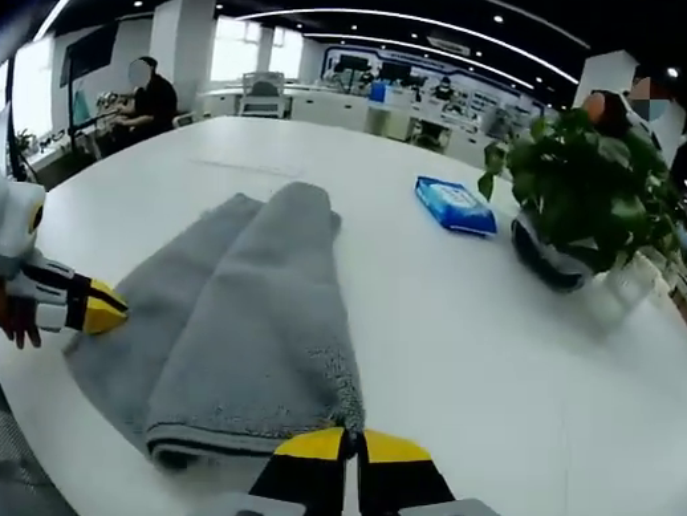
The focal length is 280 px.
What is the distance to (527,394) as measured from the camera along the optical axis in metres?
0.205

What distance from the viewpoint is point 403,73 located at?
444.1cm

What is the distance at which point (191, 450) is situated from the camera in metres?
0.105

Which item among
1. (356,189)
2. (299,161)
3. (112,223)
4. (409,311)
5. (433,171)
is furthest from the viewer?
(433,171)

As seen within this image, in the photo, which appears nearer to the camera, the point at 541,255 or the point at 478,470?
the point at 478,470

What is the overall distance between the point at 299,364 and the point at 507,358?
0.213m

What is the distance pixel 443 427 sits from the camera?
0.578 ft

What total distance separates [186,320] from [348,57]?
5.651 meters

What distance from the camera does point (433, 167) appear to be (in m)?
0.743

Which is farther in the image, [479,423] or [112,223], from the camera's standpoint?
[112,223]

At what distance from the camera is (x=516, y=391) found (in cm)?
20.7

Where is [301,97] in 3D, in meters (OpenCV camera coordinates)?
(-0.411, -1.615, 2.448)

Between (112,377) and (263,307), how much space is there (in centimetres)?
14.0

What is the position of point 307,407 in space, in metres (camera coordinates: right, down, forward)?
(-0.021, 0.083, 0.140)

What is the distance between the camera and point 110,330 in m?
0.181

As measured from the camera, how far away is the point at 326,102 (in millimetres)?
2439

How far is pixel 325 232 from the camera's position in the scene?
0.310m

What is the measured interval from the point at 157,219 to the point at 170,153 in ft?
1.317

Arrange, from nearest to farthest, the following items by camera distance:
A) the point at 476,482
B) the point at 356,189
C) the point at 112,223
the point at 476,482
the point at 112,223
the point at 356,189

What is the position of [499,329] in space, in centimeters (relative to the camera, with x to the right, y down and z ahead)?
(17.5, 7.5, 27.1)

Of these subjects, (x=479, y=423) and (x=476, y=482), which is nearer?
(x=476, y=482)

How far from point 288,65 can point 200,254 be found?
5.959m

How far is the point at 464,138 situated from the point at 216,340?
272.4 cm
